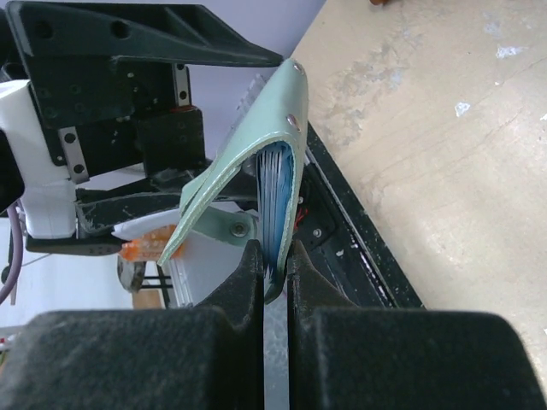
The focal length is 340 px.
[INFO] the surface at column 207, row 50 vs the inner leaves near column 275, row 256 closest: The inner leaves near column 275, row 256.
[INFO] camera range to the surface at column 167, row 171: 0.233 metres.
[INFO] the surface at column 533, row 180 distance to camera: 0.337 metres.
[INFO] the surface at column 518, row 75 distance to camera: 0.354 metres.
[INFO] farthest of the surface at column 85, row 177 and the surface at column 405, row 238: The surface at column 405, row 238.
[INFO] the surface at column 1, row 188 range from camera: 0.179 metres.
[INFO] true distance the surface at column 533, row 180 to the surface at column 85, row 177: 0.402 metres.
